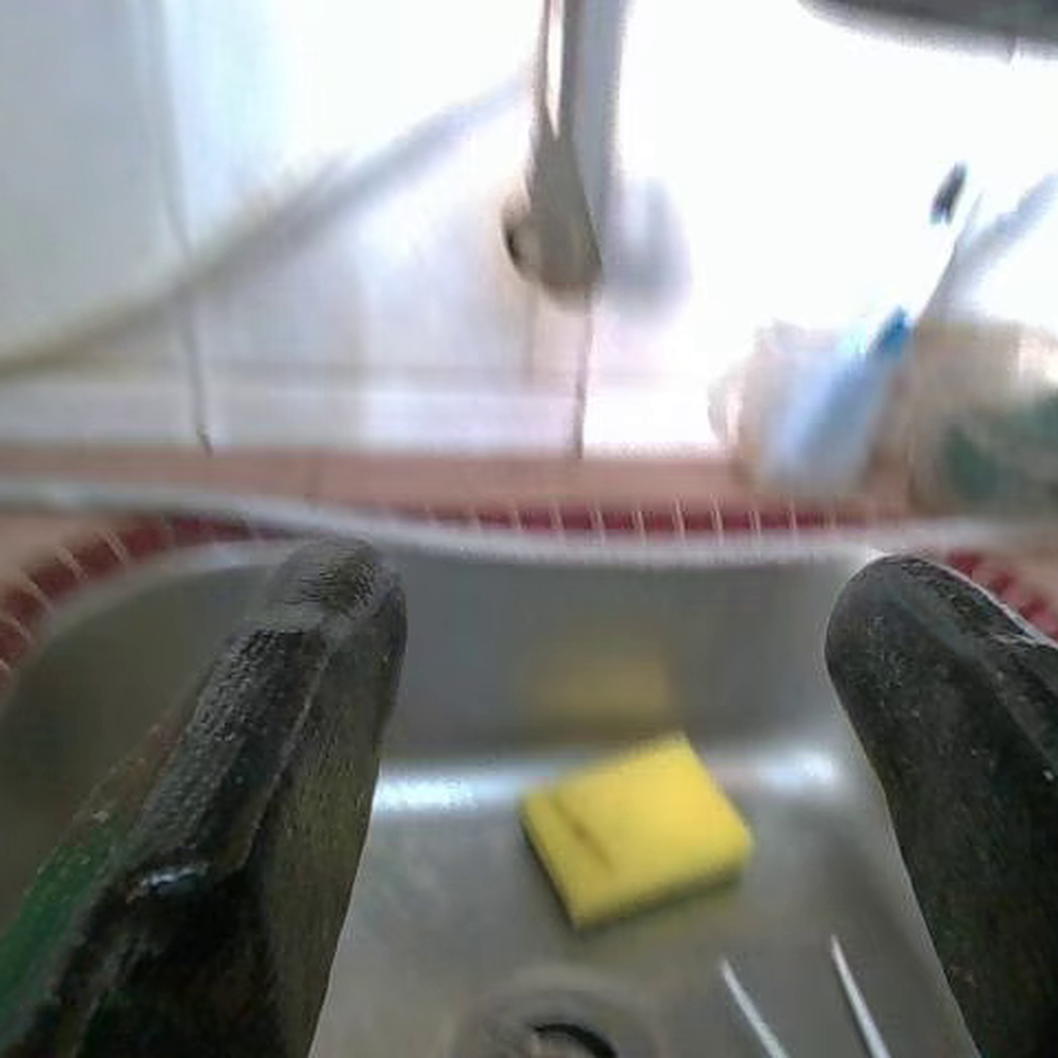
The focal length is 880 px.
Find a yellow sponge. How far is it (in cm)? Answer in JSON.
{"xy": [638, 829], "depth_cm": 41.9}
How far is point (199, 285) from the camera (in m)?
0.406
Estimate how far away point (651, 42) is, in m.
0.390
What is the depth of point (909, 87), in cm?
41.7
